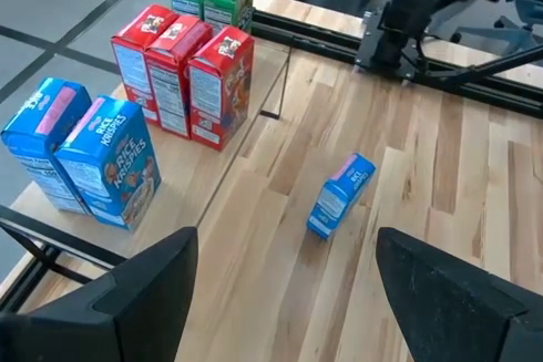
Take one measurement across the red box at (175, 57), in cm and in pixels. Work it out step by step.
Actual size: about 13.1 cm
Opposite edges: (161, 126), (184, 15)
Apparent size = sqrt((184 - 161)^2 + (126 - 15)^2) = 113 px
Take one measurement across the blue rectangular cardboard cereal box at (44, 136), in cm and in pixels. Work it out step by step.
Actual size: about 11.0 cm
Opposite edges: (44, 193), (46, 79)
Apparent size = sqrt((46 - 44)^2 + (193 - 79)^2) = 114 px
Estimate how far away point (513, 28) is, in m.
2.225
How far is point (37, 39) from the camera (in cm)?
203.2
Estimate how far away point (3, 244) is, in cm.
135.5
